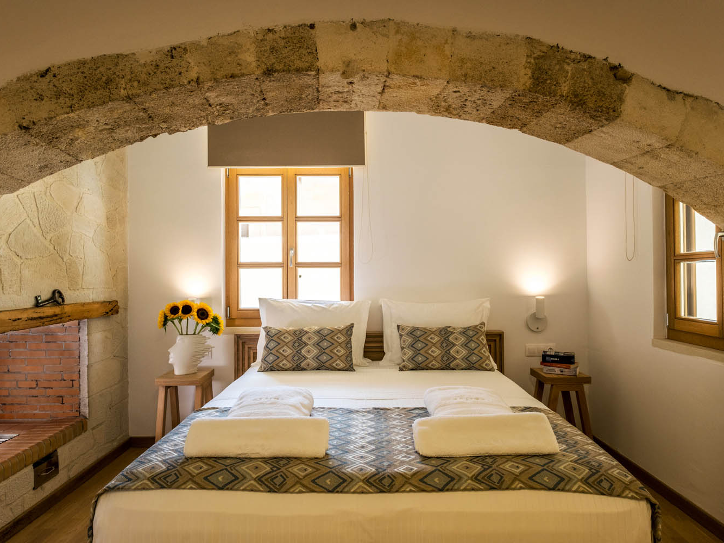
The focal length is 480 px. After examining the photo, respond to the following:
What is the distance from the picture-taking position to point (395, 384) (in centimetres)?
285

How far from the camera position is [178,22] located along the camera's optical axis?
43.2 inches

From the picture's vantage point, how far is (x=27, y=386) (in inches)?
119

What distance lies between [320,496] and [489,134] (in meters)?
3.08

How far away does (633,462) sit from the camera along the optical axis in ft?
10.2

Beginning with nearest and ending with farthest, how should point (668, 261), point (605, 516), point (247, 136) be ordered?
1. point (605, 516)
2. point (668, 261)
3. point (247, 136)

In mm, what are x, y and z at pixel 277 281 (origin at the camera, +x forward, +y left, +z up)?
(3892, 682, -81)

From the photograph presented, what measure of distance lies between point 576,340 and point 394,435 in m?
2.38

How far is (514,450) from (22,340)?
2.99 m

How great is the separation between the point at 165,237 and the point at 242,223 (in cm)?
59

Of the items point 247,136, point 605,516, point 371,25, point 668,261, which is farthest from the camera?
point 247,136

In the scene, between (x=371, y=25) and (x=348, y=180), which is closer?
(x=371, y=25)

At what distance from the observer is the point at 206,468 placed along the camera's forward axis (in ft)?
5.48

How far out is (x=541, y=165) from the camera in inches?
150

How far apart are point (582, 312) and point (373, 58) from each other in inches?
129

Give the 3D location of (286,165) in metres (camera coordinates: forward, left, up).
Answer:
(3.71, 0.58, 0.82)

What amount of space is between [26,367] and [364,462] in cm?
249

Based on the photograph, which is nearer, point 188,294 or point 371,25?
point 371,25

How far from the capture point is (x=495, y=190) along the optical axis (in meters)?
3.80

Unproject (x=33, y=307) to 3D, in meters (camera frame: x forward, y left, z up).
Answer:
(2.66, 1.80, -0.20)

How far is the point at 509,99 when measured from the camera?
47.1 inches

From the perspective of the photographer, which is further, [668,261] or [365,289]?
[365,289]

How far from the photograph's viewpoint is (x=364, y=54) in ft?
3.66
